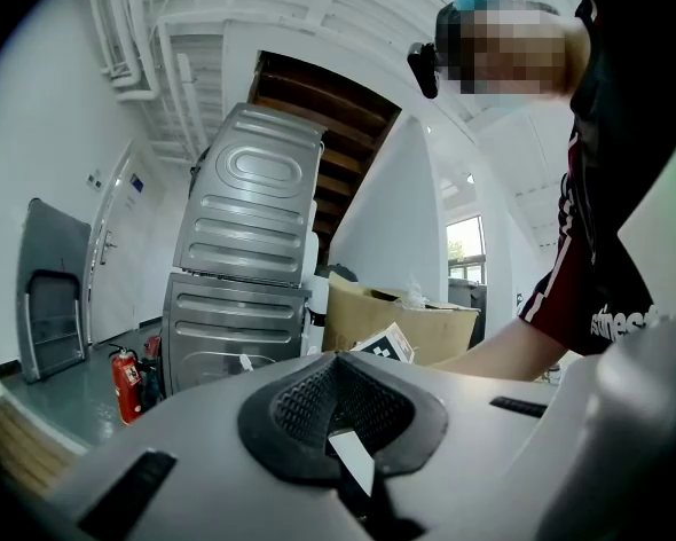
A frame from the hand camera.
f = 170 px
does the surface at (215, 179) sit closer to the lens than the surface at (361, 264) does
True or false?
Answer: true
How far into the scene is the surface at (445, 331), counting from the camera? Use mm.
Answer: 584
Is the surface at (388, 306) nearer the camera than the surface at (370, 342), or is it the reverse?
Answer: surface at (370, 342)
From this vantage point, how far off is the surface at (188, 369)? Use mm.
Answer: 436
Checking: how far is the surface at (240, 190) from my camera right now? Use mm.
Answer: 563
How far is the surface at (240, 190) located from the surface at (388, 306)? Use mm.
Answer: 678
